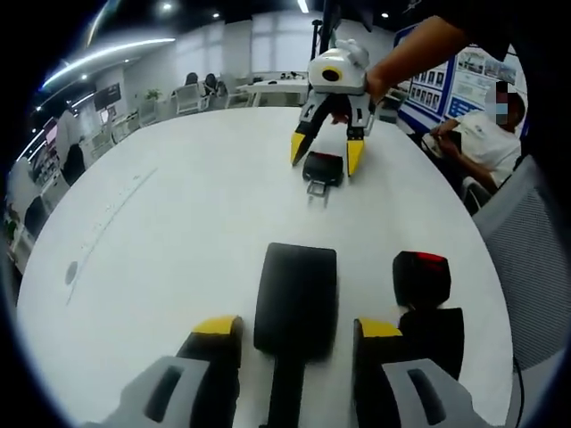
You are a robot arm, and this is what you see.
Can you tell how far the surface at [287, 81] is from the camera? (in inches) 78.4 inches
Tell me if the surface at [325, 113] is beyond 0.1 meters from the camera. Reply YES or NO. YES
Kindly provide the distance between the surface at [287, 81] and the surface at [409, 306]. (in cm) 280.6 centimeters
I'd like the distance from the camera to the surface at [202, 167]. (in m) 0.268 meters
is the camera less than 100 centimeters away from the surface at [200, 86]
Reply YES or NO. NO
